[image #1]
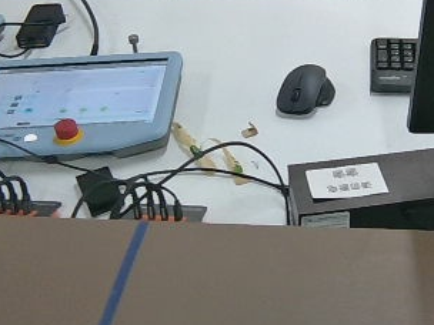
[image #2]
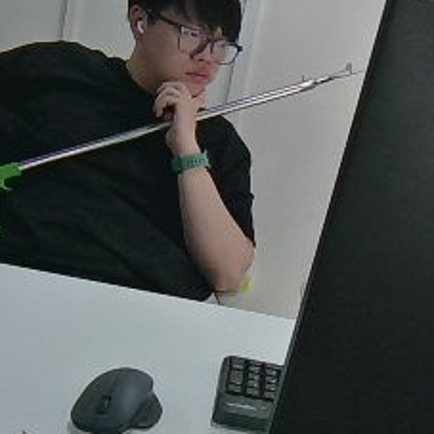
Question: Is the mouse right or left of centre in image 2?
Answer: left

